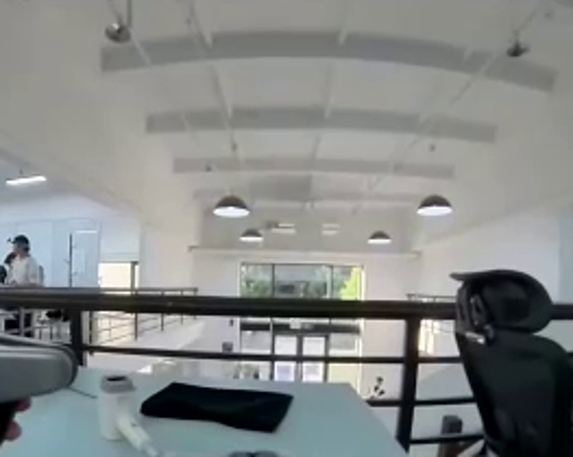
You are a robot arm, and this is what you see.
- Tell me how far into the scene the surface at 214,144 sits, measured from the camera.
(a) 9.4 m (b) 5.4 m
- (b)
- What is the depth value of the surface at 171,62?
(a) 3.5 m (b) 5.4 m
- (a)
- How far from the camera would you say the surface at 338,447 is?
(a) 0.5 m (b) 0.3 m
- (a)
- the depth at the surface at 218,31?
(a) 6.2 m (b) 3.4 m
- (b)
